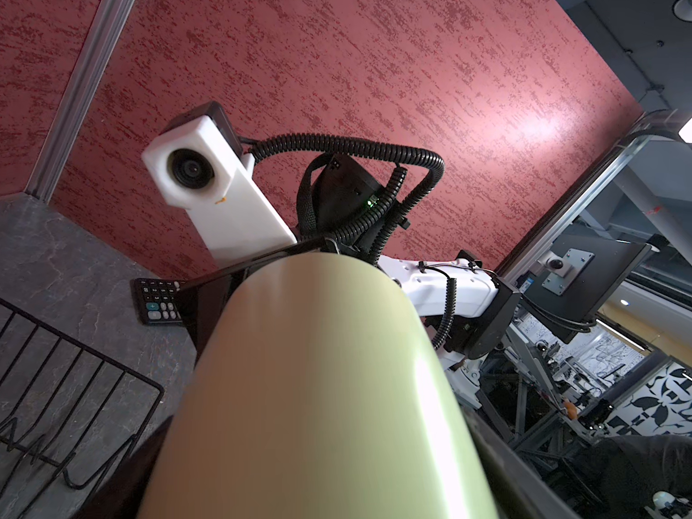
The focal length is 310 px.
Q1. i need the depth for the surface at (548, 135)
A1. 74.7 centimetres.

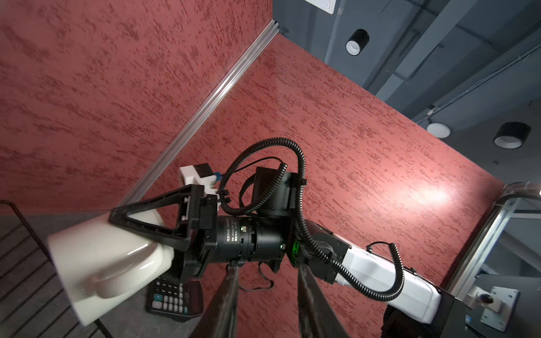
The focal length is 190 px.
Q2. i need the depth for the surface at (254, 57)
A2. 79.9 centimetres.

